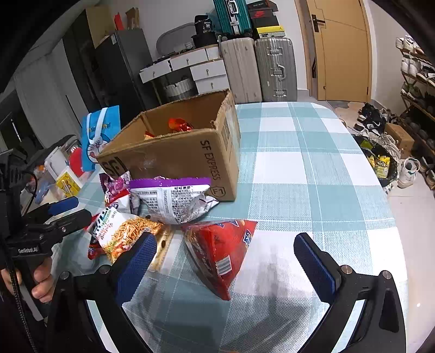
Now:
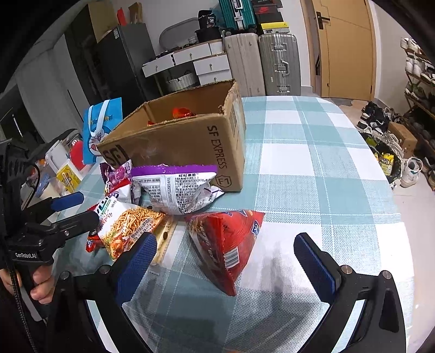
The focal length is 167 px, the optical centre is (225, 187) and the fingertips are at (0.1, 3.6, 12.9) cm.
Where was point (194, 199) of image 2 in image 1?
[190, 210]
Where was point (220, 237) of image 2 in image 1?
[211, 248]
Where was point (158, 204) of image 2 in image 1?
[156, 215]
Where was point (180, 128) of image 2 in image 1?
[174, 142]
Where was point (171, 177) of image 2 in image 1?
[168, 190]
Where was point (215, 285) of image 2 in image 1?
[211, 291]
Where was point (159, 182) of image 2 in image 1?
[156, 194]
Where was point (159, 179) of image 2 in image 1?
[156, 191]
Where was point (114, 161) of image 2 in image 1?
[113, 172]
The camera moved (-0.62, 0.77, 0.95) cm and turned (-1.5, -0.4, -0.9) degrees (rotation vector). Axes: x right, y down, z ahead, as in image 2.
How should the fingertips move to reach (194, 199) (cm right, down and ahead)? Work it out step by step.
Same point in image 1: (190, 210)
Lens distortion: small
With the camera's turn undone = (190, 210) rotated by (1.5, 0.4, 0.9) degrees = (191, 205)
Disparity in y = 205 − 199 = 6 px, too small to triangulate
Estimated depth ≈ 18.5 cm
Right of the camera = (x − centre x) × depth / focal length = (194 − 225) × 18.5 / 167 = -3.4 cm
Down from the camera = (y − centre y) × depth / focal length = (199 − 187) × 18.5 / 167 = 1.3 cm
From the fingertips = (right, down, depth) − fingertips = (-3.4, 1.3, 18.5) − (0.1, 3.6, 12.9) = (-3.5, -2.3, 5.6) cm
Between the fingers? no
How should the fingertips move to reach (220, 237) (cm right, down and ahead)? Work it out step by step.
Same point in image 1: (211, 248)
Lens distortion: small
With the camera's turn undone = (211, 248) rotated by (1.5, 0.4, 0.9) degrees = (211, 243)
Disparity in x = 211 − 220 = -9 px, too small to triangulate
Estimated depth ≈ 10.9 cm
Right of the camera = (x − centre x) × depth / focal length = (220 − 225) × 10.9 / 167 = -0.3 cm
Down from the camera = (y − centre y) × depth / focal length = (237 − 187) × 10.9 / 167 = 3.3 cm
From the fingertips = (right, down, depth) − fingertips = (-0.3, 3.3, 10.9) − (0.1, 3.6, 12.9) = (-0.4, -0.3, -2.0) cm
Between the fingers? yes
